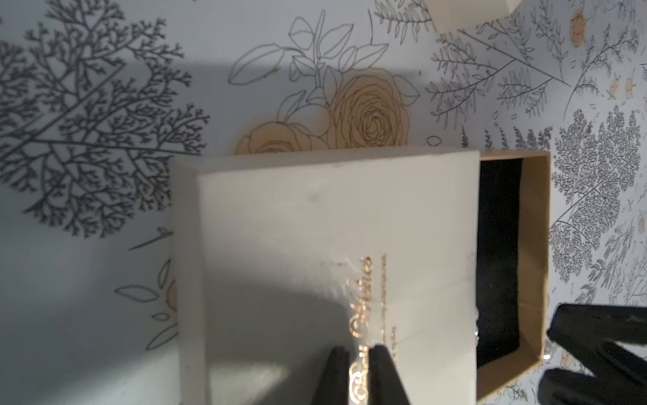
distance from camera to the surface at (336, 70)? Measure in centimeters. Format: JSON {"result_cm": 12.6}
distance from camera to the surface at (301, 192)? Measure in centimeters. Format: JSON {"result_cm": 8.6}
distance from camera to the surface at (234, 75)? Measure in centimeters. Format: JSON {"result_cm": 10.9}
distance from camera to the surface at (343, 139)? Measure in centimeters. Format: JSON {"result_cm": 13.3}
distance from camera to the surface at (262, 66)? Measure in centimeters. Format: JSON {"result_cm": 11.3}
distance from camera to the surface at (166, 66)? Measure in centimeters. Format: JSON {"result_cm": 9.9}
